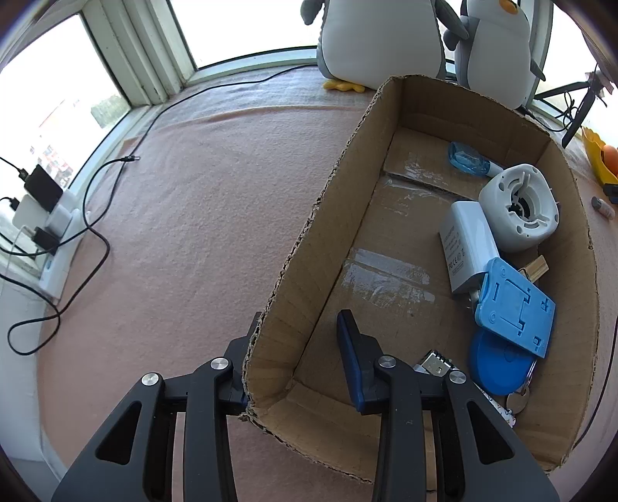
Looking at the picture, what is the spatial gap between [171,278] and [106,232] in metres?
0.143

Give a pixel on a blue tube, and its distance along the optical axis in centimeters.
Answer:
(471, 164), 15.3 centimeters

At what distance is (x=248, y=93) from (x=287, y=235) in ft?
0.894

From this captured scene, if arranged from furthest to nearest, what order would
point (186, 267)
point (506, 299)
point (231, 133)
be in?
point (231, 133)
point (186, 267)
point (506, 299)

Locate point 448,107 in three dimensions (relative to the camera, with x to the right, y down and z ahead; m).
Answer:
(0.133, -0.140, 0.160)

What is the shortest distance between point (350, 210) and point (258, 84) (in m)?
0.319

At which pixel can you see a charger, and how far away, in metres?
[467,243], 0.108 metres

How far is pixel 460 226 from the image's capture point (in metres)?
0.114

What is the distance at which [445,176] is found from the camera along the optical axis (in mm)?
165

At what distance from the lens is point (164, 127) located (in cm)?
28.7

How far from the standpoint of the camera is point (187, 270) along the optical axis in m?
0.166

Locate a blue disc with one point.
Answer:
(498, 367)

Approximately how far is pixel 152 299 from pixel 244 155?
158mm

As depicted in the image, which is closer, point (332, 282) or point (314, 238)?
point (314, 238)

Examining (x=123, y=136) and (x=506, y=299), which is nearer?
(x=506, y=299)

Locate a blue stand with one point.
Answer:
(518, 309)

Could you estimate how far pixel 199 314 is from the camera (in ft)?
0.489

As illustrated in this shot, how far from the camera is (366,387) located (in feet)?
0.230

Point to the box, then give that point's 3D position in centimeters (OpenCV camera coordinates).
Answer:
(317,239), at (0.5, -0.7, 10.1)

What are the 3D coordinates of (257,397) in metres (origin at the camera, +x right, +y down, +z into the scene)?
(-0.016, 0.048, 0.070)

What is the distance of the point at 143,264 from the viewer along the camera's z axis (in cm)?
17.5

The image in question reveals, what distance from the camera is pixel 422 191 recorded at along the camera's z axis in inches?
6.43
